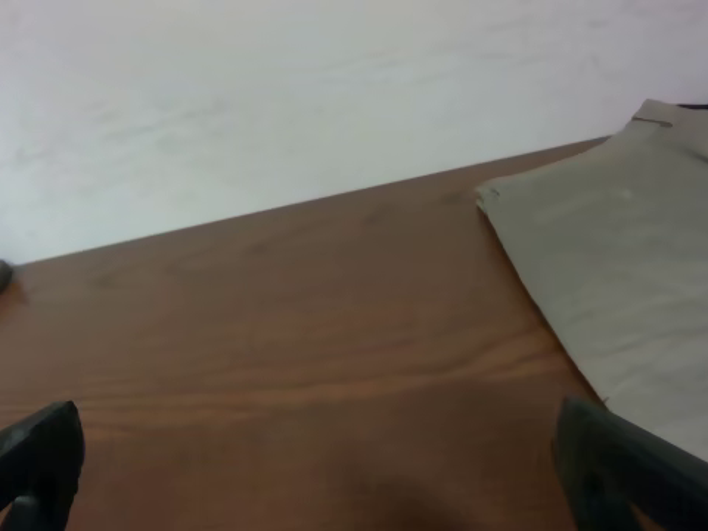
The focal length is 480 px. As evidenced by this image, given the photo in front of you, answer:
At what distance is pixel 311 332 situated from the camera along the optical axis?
0.385 m

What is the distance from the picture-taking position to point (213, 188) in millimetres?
588

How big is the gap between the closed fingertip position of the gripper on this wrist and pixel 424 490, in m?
0.187

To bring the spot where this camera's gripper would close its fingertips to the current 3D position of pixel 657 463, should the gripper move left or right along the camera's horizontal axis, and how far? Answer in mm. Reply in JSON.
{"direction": "right", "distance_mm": 53}

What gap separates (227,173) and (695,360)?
19.19 inches

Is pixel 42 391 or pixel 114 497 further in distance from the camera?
pixel 42 391

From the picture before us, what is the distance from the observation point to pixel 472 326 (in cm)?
35.5

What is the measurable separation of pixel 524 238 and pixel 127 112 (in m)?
0.454

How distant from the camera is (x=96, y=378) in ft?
1.282

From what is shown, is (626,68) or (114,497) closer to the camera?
(114,497)

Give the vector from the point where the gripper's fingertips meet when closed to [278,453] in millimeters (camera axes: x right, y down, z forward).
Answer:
(-39, 82, 198)

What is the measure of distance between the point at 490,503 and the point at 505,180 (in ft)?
1.059

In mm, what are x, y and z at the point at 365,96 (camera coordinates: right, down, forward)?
(12, -189, 537)

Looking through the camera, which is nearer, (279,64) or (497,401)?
(497,401)

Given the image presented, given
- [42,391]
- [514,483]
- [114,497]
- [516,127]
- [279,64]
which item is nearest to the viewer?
[514,483]

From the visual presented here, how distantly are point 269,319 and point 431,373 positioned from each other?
15.5 centimetres

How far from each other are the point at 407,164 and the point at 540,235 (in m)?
0.226

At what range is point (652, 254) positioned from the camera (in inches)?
13.29

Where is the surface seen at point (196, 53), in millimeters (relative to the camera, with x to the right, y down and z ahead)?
(-172, -232, 508)

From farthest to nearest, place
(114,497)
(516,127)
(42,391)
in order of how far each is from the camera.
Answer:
(516,127) > (42,391) > (114,497)

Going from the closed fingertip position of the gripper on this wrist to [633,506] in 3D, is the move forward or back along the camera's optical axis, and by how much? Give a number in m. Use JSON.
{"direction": "back", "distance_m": 0.018}

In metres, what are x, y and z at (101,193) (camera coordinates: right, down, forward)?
(-0.326, -0.092, 0.589)

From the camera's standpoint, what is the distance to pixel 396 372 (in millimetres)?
331

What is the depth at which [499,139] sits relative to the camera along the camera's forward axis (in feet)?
1.858

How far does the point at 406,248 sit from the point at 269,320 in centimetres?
14.7

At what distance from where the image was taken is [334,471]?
276 mm

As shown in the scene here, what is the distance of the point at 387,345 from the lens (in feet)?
1.162
